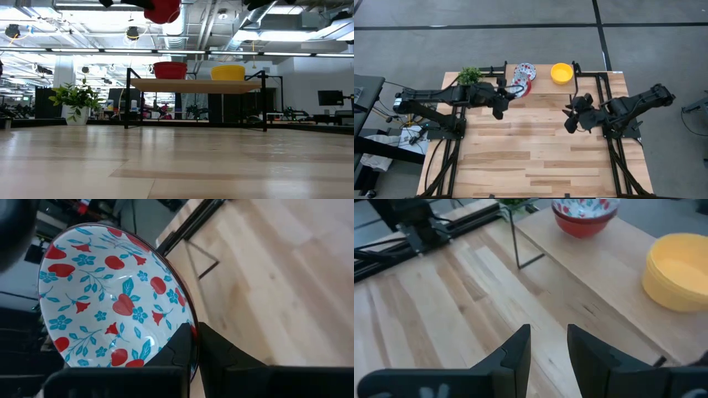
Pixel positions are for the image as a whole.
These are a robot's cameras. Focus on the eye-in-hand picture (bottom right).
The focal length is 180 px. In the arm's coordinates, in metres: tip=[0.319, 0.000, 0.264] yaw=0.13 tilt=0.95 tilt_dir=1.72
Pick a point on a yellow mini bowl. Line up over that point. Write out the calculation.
Yellow mini bowl: at (680, 271)
Spot straight below the gripper: (542, 390)
Gap right in the picture: about 0.221 m
Gap up in the picture: about 0.149 m
Picture right, in the arm's axes = (cos(yaw), sin(yaw)) = (cos(0.13), sin(0.13)) = (0.992, 0.130)
Picture up, in the arm's axes = (-sin(yaw), cos(yaw)) = (-0.130, 0.992)
Move = gap right * picture right + gap up * picture up = 0.221 * (0.992, 0.130) + 0.149 * (-0.130, 0.992) = (0.200, 0.177) m
Target = tip + move = (0.319, 0.000) + (0.200, 0.177) = (0.519, 0.177) m
Distance to move = sqrt(0.200^2 + 0.177^2) = 0.267 m
Lined up before moving (within 0.02 m)? 0.267 >= 0.02, so no
